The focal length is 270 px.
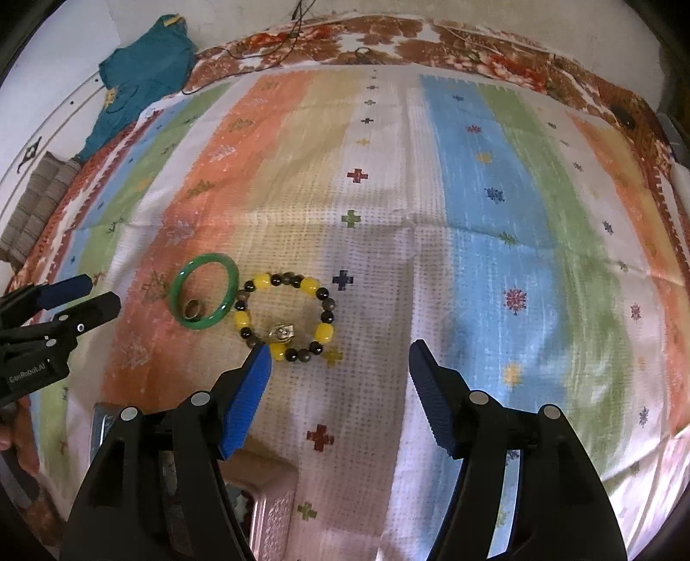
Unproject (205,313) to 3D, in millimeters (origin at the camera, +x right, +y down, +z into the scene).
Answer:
(-120, 26, 205)

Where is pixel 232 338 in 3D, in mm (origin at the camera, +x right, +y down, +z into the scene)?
(-88, 44, 193)

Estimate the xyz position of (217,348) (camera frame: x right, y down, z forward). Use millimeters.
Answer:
(-101, 53, 190)

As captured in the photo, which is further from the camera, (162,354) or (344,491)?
(162,354)

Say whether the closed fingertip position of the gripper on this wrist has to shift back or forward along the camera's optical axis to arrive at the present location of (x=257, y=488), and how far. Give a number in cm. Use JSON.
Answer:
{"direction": "back", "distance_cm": 3.8}

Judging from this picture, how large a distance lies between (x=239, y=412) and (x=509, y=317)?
19.0 cm

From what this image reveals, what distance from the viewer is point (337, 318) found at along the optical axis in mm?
189

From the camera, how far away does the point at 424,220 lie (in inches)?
8.49

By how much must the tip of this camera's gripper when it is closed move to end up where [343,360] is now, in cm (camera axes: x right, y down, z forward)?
(-0.2, 1.6, 4.6)

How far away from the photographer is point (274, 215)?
0.24 metres

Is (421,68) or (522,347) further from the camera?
(421,68)

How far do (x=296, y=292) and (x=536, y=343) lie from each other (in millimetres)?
195

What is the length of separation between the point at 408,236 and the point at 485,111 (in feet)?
0.98

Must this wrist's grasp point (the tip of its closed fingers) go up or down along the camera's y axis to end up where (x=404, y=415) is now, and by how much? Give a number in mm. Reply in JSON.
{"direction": "down", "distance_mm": 49}

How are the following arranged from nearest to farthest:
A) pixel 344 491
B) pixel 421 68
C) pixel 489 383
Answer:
pixel 344 491 → pixel 489 383 → pixel 421 68

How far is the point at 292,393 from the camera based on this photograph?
170mm

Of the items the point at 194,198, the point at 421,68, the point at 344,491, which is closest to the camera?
the point at 344,491

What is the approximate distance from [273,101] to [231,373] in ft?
1.39

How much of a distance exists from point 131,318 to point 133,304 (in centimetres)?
1.6

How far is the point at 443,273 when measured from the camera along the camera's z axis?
7.58 inches

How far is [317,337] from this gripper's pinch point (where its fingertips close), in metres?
0.06

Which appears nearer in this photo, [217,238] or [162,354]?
[162,354]

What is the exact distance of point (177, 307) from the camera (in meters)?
0.21

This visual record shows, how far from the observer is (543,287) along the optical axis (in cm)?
18.0

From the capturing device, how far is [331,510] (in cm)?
12.6

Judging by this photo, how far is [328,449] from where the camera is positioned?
5.91 inches
